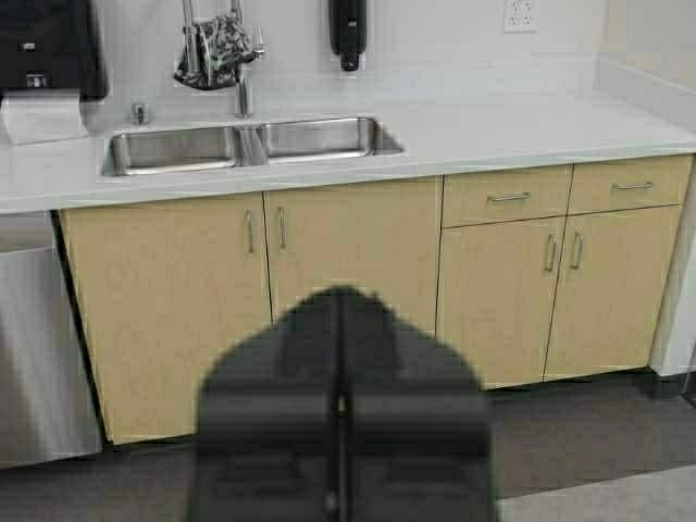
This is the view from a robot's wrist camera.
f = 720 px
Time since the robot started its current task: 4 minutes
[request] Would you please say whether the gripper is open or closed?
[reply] It looks closed.
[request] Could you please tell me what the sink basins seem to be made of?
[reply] The sink basins seem to be made of stainless steel.
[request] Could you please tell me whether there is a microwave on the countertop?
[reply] No, there is no microwave on the countertop.
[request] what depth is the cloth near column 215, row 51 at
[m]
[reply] Its depth is about 1.83m.
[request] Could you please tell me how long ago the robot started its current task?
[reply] The robot started its current task 4 minutes ago.
